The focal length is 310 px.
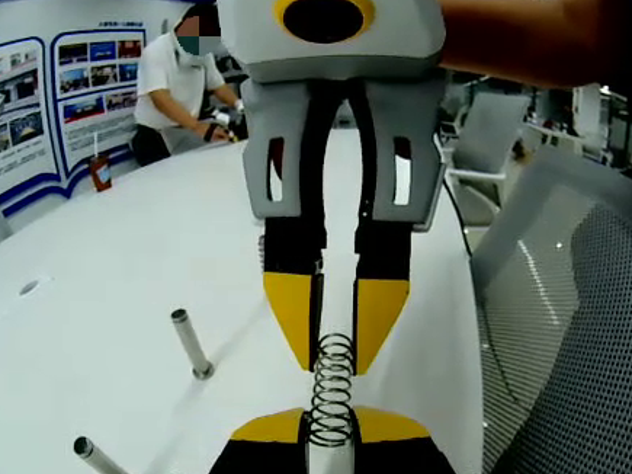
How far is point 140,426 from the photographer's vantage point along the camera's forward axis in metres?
0.157

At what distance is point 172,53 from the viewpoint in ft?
3.694

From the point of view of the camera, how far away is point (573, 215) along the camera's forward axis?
0.207 meters

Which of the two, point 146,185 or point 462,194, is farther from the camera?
point 462,194

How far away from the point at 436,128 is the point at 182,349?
241 millimetres

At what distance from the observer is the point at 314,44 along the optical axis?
0.281 ft

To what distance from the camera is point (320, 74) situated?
0.110 metres

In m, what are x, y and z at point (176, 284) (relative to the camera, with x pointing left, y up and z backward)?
(0.158, -0.051, -0.319)

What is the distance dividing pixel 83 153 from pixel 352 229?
236.9cm

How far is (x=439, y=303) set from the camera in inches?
10.51

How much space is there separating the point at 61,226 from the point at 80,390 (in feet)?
2.028

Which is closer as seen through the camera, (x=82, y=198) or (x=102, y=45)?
(x=82, y=198)

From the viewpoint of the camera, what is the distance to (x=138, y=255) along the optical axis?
1.295ft

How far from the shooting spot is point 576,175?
0.679ft

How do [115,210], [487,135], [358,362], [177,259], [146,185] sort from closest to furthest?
[358,362] < [177,259] < [115,210] < [146,185] < [487,135]

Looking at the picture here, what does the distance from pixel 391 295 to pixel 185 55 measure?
1.560 meters

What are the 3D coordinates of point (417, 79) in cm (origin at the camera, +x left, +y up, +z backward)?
(-4.0, 6.4, -10.8)
